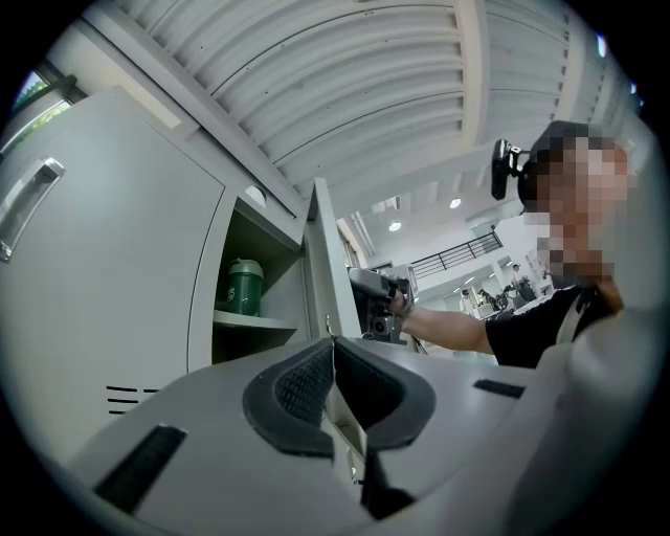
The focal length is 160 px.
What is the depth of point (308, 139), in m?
1.039
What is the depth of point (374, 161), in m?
1.302
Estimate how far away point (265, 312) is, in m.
0.468
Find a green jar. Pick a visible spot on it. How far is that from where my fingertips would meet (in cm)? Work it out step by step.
Where the fingertips would meet: at (344, 336), depth ≈ 11.0 cm
Green jar: at (245, 287), depth ≈ 32.2 cm
Ahead = object depth − fingertip depth = 32.2 − 11.0 = 21.2 cm
Right of the fingertips ≈ -20.3 cm
Down from the fingertips ≈ -0.2 cm
Straight-line distance = √(ahead² + right² + down²) = √(21.2² + (-20.3)² + (-0.2)²) = 29.4 cm
